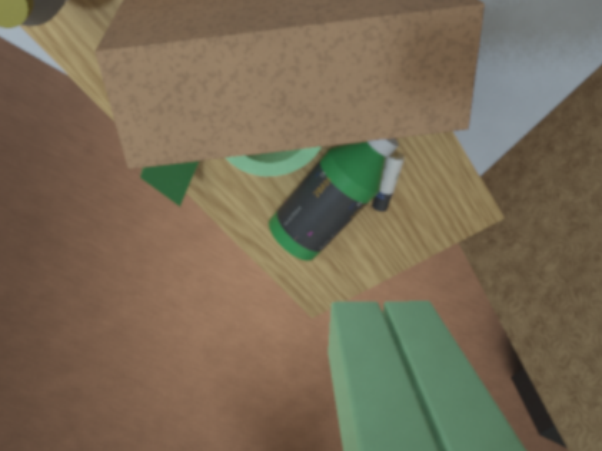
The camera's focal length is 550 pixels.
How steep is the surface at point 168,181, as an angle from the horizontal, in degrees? 67
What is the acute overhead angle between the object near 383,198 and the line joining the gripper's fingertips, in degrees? 83
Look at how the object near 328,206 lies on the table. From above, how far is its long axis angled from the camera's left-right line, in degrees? 52
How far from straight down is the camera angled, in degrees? 38
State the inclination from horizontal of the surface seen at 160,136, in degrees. 0
